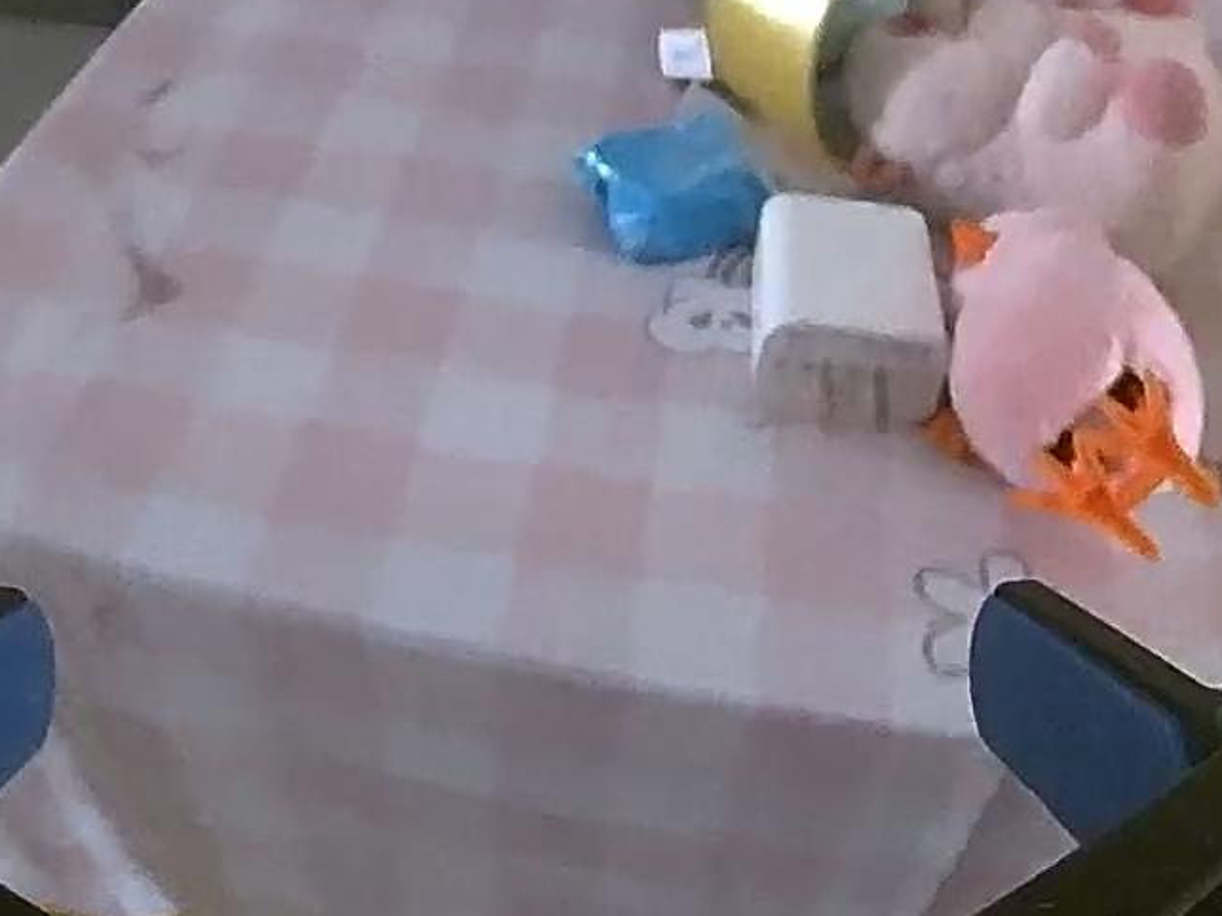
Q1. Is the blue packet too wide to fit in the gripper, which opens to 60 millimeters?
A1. No.

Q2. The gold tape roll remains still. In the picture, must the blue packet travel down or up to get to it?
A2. Up.

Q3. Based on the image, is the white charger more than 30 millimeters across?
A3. Yes.

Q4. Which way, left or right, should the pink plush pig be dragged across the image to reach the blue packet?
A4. Left.

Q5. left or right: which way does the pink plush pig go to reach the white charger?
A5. Left.

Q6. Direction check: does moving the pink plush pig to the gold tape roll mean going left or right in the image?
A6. Left.

